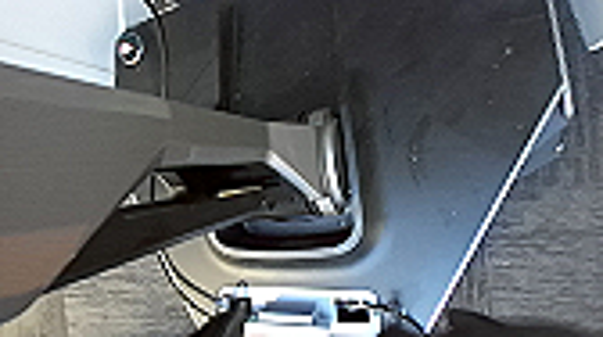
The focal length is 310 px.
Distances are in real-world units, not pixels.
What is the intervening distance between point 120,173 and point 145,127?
0.96 inches

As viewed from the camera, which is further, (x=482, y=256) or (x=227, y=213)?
(x=482, y=256)

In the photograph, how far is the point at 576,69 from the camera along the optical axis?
55.3cm

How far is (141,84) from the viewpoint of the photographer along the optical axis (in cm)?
54.9

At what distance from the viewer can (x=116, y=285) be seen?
98.6 centimetres

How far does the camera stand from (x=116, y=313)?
0.986 meters

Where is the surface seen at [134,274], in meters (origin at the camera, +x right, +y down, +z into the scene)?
(-0.486, 0.317, 0.959)

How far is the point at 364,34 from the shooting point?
1.359 feet

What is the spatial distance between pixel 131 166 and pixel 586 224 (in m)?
0.747

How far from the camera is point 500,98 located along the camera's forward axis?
0.351m

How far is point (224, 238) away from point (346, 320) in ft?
0.647

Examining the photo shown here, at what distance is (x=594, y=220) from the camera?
56.0cm

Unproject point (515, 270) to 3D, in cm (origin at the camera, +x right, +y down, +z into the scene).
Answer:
(43.4, 19.4, 60.8)

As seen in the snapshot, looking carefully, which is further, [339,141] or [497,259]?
[497,259]

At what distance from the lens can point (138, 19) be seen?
0.738 meters

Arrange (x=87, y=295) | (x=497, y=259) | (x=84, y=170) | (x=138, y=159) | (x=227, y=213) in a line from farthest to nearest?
1. (x=87, y=295)
2. (x=497, y=259)
3. (x=227, y=213)
4. (x=138, y=159)
5. (x=84, y=170)

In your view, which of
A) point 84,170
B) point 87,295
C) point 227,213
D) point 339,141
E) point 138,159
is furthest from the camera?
point 87,295

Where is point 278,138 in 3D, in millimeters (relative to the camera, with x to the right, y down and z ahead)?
(-13, -28, 268)

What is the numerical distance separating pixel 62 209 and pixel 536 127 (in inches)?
16.35

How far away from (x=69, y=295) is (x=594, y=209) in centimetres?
144.0

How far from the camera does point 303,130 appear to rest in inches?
11.80

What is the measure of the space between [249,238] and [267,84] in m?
0.239
